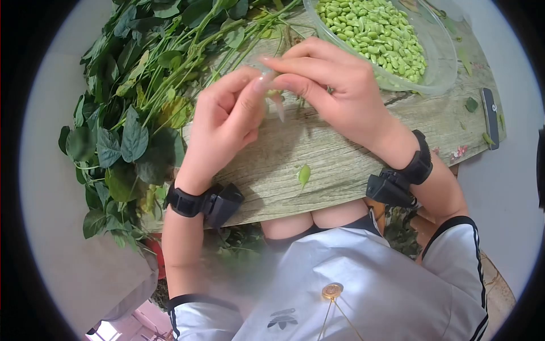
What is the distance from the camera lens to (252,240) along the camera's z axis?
0.913 metres

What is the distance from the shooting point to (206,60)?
22.0 cm

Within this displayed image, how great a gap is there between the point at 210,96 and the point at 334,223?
1.314 feet

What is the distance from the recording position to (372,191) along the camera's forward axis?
8.15 inches

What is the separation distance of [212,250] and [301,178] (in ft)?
2.861

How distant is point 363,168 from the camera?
22.4 centimetres

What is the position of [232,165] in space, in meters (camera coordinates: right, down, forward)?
(-0.075, -0.006, 0.244)

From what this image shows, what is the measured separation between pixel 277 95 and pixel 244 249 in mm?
935

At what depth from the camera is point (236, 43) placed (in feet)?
0.661

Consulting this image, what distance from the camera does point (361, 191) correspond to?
0.751 ft

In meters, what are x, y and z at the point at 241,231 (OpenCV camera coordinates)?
(-0.244, 0.349, 0.912)

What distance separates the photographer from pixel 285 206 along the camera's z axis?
0.792 ft

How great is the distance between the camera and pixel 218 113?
0.140 meters

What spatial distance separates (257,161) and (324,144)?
0.310ft

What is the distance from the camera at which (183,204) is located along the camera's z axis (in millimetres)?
178

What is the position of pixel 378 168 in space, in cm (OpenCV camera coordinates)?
(13.2, -0.1, 22.0)

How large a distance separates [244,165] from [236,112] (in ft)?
0.356
